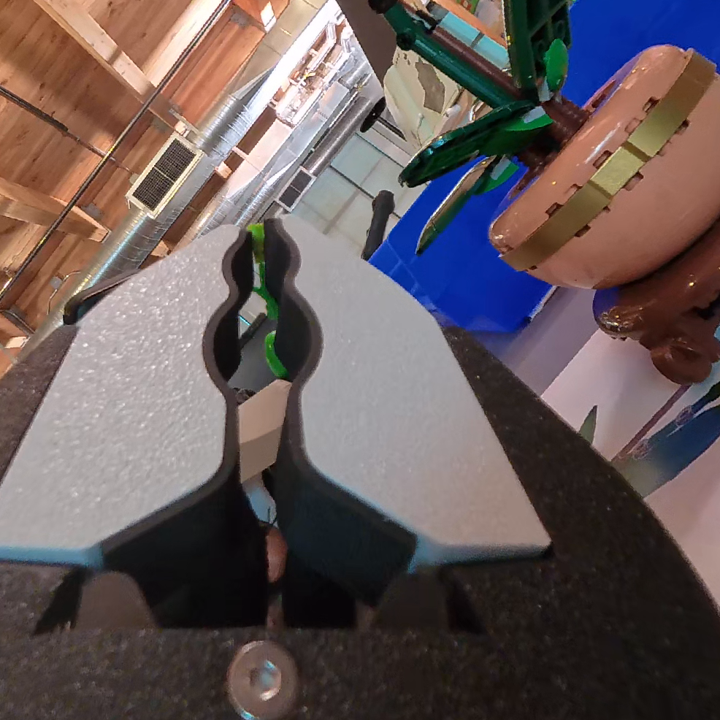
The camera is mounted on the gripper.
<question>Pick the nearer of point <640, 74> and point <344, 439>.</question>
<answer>point <344, 439></answer>
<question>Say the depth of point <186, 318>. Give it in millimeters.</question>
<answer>92</answer>
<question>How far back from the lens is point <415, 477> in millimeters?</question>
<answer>76</answer>
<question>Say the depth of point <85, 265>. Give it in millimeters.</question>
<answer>4510</answer>
